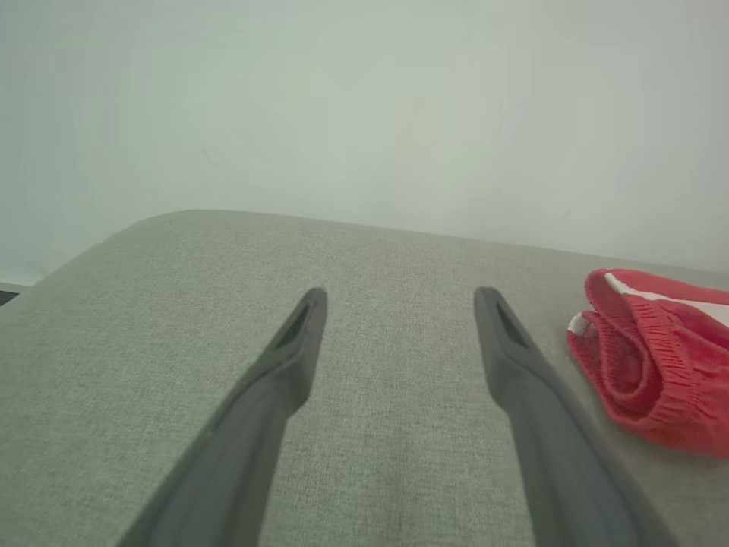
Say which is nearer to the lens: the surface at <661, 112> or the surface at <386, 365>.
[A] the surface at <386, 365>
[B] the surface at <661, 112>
[A]
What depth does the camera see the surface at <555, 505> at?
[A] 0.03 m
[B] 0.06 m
[B]
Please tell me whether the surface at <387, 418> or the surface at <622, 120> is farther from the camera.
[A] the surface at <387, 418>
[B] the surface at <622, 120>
[B]
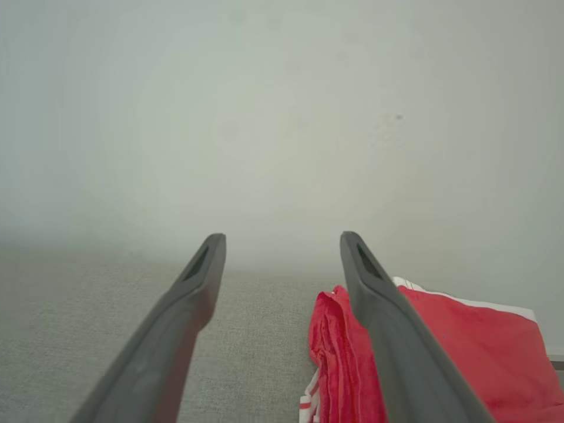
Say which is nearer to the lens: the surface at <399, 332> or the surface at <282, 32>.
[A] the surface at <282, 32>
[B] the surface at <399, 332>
[B]
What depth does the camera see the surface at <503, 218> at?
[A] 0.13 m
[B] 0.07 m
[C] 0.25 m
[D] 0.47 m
[D]
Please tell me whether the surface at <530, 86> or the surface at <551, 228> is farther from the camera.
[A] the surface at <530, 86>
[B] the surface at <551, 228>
[B]
